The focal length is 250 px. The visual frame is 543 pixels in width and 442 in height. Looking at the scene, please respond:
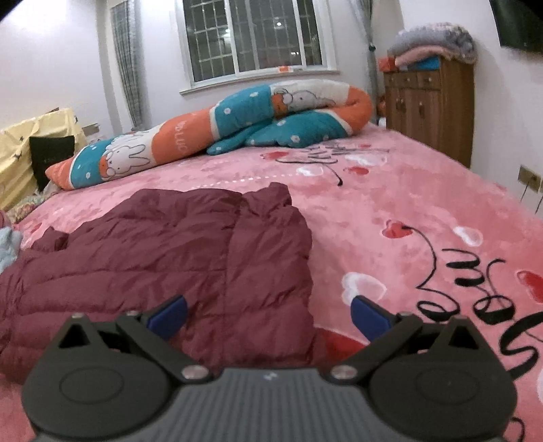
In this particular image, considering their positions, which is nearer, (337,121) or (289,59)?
(337,121)

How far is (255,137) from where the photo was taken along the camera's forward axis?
0.755 metres

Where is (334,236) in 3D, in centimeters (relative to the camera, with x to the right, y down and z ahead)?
(7.7, -0.2, 30.3)

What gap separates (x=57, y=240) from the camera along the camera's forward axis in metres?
0.312

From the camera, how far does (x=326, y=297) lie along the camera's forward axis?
0.226 m

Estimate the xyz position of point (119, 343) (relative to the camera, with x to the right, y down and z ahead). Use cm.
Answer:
(-5.4, 3.8, 7.3)

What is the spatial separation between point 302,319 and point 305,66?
2336 millimetres

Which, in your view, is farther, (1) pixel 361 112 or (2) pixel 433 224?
(1) pixel 361 112

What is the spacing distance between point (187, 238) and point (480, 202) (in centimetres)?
43.0

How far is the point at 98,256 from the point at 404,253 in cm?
32.3

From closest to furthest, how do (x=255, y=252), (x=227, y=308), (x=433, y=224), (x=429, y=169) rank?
(x=227, y=308), (x=255, y=252), (x=433, y=224), (x=429, y=169)

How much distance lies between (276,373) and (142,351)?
1.61 inches

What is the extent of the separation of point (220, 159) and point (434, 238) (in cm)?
57.4

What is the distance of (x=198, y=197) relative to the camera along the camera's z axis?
30.2 centimetres

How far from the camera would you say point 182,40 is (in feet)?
5.440

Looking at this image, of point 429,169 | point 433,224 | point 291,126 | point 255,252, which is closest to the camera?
point 255,252

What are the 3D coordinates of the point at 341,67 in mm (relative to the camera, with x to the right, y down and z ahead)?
(610, -1480, 1770)

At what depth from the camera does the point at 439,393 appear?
0.130 ft

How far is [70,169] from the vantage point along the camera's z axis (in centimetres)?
82.0

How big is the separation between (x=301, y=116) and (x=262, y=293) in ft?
2.247

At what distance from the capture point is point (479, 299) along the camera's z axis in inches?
6.83

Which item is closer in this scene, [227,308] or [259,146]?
[227,308]

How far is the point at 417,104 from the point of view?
4.204ft
